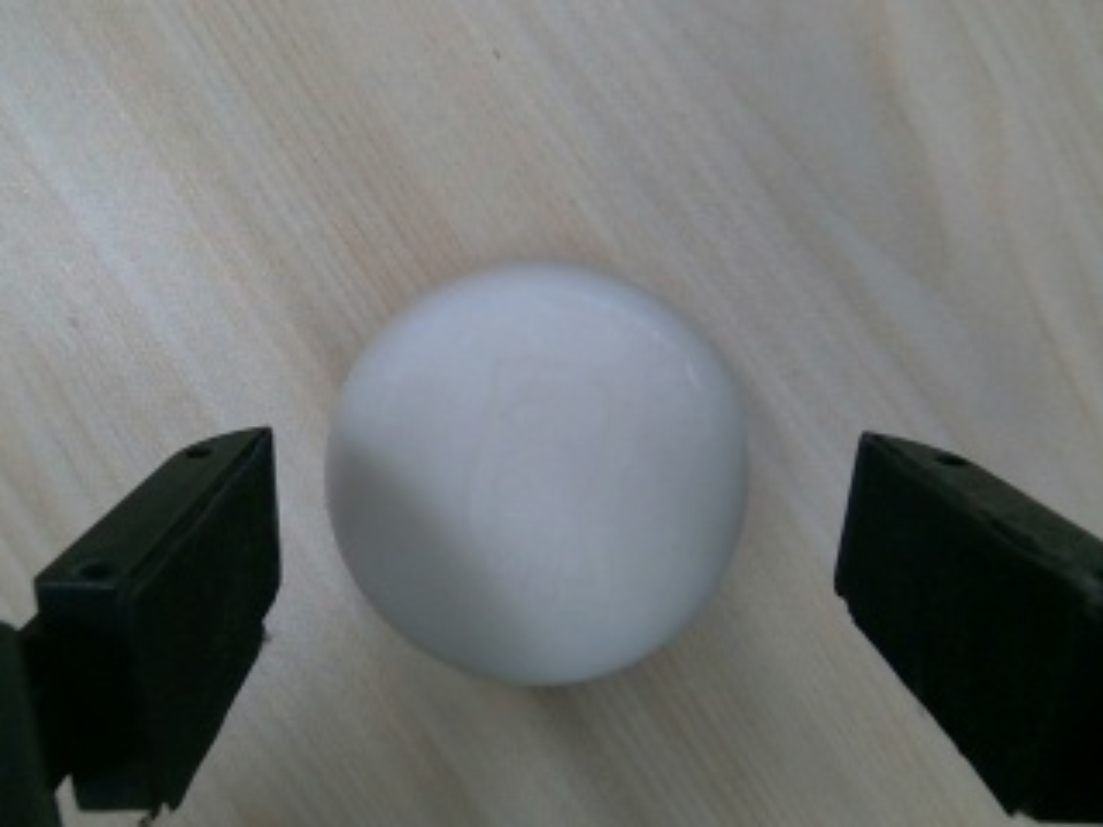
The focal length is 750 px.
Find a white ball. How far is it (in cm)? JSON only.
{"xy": [539, 435], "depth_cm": 10.9}
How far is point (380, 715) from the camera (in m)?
0.148
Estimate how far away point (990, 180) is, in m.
0.143
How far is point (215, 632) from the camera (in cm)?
7.7
